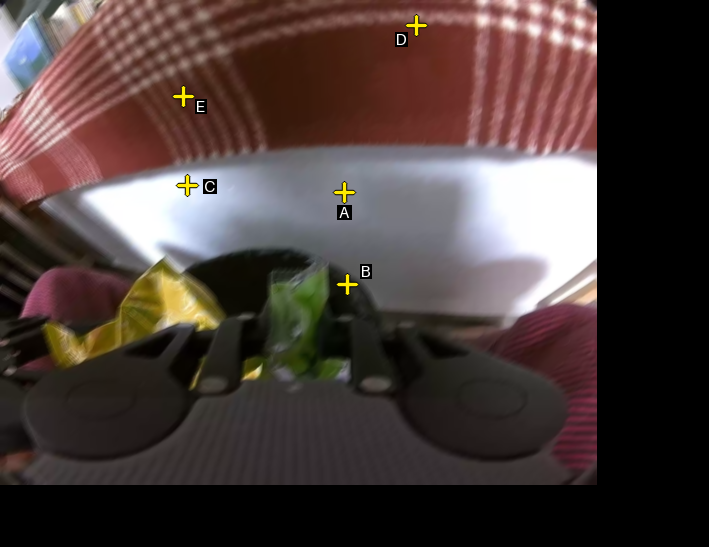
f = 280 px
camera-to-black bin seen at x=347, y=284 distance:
0.251 metres
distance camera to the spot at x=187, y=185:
0.324 metres
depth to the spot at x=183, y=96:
0.142 metres
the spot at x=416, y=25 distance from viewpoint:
0.078 metres
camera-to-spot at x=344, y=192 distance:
0.270 metres
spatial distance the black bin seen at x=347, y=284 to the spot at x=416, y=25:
0.214 metres
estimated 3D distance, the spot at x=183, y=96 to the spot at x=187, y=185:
0.196 metres
